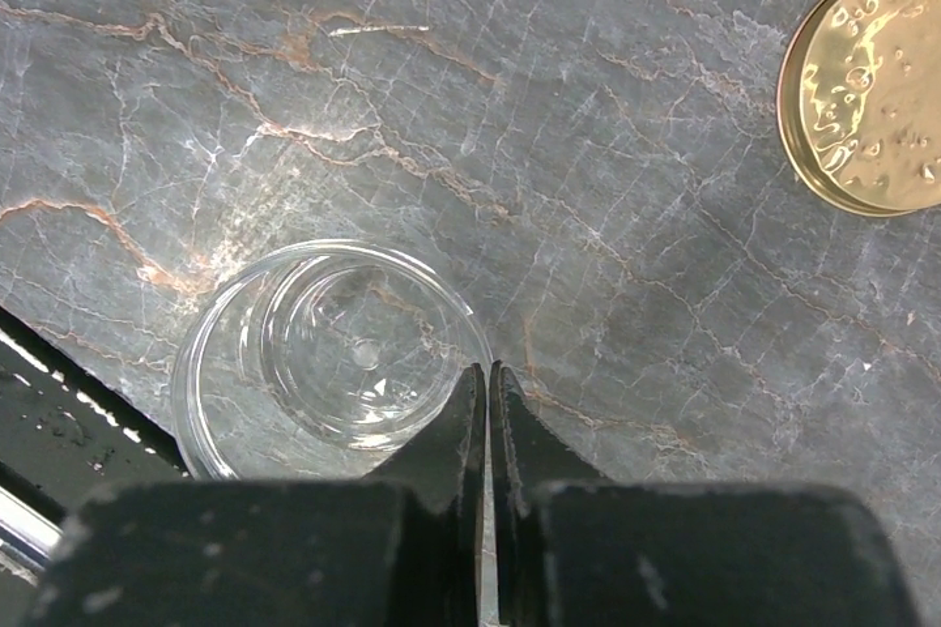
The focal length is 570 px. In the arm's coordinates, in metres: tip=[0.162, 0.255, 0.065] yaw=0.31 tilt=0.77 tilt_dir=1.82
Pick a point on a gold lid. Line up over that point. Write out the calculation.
Gold lid: pixel (907, 71)
Where the gripper would land: (482, 342)
Offset right in the image ≈ 0.142 m
Offset up in the image ≈ 0.093 m
Image right, in the arm's axes = (cos(yaw), sin(yaw)) = (cos(0.31), sin(0.31)) = (0.952, 0.305)
Image up, in the arm's axes = (-sin(yaw), cos(yaw)) = (-0.305, 0.952)
Move = offset right × image right + offset up × image up = 0.142 × (0.952, 0.305) + 0.093 × (-0.305, 0.952) = (0.107, 0.132) m
New position = tip + move = (0.162, 0.255) + (0.107, 0.132) = (0.269, 0.387) m
Distance to move = √(0.107² + 0.132²) = 0.170 m
Lined up already (within 0.02 m)? 0.170 ≥ 0.02, so no
